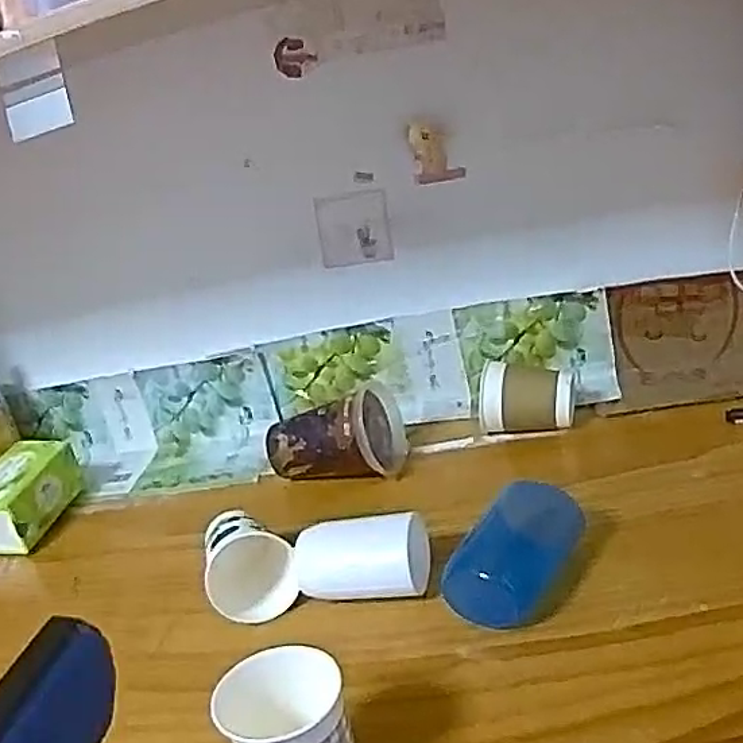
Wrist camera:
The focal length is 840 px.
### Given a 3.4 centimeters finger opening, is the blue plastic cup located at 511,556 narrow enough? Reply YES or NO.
NO

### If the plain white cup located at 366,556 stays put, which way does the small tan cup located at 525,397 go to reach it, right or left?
Left

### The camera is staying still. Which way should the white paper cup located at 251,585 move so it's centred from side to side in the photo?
Right

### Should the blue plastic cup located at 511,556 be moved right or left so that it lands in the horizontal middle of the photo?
Left

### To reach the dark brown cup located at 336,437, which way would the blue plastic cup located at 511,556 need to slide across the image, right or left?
Left

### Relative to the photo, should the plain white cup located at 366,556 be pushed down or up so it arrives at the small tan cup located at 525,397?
Up

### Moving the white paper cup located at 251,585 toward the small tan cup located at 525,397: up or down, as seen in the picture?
Up

